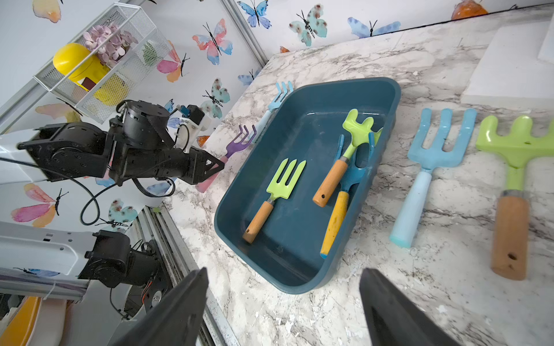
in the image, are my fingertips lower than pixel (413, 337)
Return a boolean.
false

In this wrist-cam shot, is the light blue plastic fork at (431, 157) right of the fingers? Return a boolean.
true

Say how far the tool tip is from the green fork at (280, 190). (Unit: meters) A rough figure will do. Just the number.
0.30

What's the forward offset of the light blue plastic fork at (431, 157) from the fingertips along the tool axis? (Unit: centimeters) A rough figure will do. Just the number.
20

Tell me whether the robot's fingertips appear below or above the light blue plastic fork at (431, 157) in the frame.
below

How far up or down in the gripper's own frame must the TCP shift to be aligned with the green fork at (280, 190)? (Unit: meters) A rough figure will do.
down 0.12

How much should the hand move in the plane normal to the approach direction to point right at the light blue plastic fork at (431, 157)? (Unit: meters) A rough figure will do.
right 0.22; down 0.02

